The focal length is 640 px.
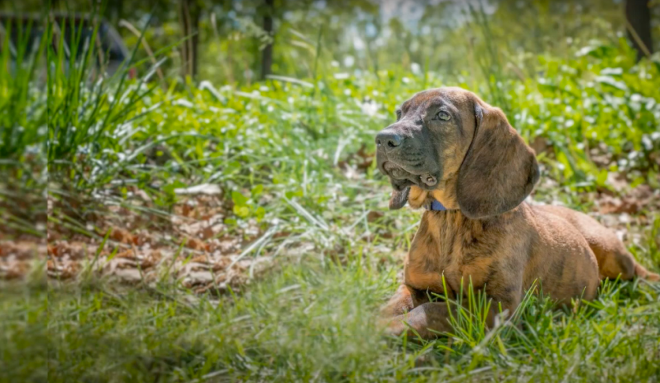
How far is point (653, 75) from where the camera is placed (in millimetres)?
6328

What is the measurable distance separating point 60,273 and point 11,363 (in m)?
1.57

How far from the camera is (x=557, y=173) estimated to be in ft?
17.5

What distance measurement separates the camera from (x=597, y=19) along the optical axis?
5.94 metres

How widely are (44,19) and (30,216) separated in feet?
2.42

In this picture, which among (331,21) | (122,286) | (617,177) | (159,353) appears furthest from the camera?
(331,21)

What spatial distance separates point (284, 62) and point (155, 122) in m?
5.82

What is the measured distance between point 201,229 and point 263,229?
0.44m

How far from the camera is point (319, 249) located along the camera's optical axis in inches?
155

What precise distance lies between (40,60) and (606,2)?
13.7 m

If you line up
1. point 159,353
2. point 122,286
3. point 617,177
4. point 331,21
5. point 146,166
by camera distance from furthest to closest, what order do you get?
point 331,21 > point 617,177 > point 146,166 > point 122,286 > point 159,353

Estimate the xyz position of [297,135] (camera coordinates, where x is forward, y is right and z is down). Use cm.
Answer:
(514, -26, -45)

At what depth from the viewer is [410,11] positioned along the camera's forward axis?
11.0 meters

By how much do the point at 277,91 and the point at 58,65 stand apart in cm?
255

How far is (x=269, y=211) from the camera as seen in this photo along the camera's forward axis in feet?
14.4

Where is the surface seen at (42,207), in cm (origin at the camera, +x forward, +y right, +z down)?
(271, -122, 7)

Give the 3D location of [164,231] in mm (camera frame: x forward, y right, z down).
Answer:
(4230, -1094, 263)

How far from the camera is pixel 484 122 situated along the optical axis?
9.25ft

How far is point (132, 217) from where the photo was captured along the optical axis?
4297mm

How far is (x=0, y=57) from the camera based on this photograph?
2145 mm

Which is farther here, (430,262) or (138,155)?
(138,155)

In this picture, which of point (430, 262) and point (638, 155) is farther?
point (638, 155)

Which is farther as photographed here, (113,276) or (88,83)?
(88,83)
